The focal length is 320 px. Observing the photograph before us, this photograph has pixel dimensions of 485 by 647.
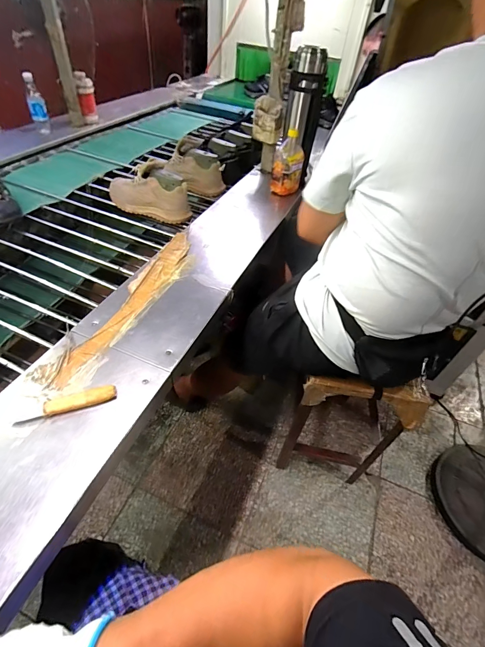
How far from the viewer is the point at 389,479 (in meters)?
1.20

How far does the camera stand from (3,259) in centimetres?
123.5

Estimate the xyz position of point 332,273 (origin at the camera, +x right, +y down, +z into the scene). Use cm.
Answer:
(18.7, -10.3, 67.2)

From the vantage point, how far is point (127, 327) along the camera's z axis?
0.68 meters

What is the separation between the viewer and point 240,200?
117.6cm

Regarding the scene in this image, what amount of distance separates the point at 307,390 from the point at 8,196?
1029 mm

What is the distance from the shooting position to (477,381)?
5.075ft

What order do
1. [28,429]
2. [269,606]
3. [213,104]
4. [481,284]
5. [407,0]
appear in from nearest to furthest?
[269,606]
[28,429]
[481,284]
[407,0]
[213,104]

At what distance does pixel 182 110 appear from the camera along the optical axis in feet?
6.37

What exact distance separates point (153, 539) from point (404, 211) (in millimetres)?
1130

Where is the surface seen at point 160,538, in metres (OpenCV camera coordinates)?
(-0.258, 0.680, 1.026)

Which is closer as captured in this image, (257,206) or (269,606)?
(269,606)

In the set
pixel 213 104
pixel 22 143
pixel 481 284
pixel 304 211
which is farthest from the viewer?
pixel 213 104

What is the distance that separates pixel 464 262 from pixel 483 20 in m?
0.36

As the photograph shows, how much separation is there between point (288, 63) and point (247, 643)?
1.39 meters

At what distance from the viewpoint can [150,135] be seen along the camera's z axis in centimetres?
170.6

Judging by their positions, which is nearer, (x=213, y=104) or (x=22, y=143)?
(x=22, y=143)

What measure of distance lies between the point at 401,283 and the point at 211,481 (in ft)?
3.08

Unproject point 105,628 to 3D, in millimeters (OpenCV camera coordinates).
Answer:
(-123, 274, 292)

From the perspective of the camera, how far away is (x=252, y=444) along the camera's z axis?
4.118 ft

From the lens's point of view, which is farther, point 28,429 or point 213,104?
point 213,104

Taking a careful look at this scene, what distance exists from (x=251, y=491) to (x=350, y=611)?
0.96 m

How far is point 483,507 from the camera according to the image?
43.62 inches
